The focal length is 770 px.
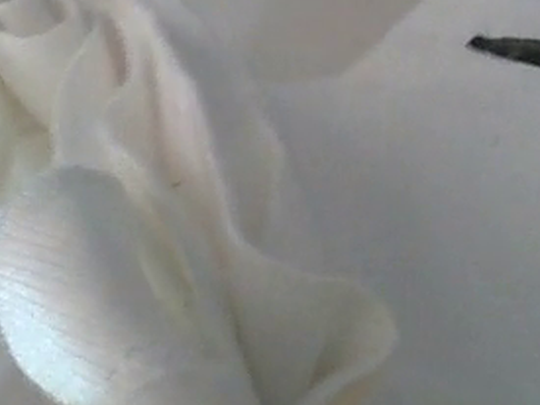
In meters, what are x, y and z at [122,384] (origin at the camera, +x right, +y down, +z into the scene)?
(-0.013, 0.016, 0.068)

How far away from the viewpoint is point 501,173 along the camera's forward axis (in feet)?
0.954

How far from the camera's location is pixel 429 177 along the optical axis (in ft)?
1.021

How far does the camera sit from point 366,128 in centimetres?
34.0

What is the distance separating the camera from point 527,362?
268 millimetres

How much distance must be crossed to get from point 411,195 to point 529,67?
6.7 cm

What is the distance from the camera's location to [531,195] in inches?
11.06

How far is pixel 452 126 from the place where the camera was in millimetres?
310

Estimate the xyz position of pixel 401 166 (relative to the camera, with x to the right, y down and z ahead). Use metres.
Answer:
(0.055, -0.015, 0.322)

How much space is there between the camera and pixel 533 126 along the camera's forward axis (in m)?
0.287

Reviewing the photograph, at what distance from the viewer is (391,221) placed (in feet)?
1.046

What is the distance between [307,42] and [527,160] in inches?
5.34

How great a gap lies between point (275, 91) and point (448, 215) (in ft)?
0.400

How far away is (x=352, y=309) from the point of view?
3.42 inches

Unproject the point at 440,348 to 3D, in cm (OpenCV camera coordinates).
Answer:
(6.3, 5.4, 29.0)

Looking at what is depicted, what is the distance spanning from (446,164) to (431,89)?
35 millimetres

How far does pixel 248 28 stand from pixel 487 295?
7.94 inches
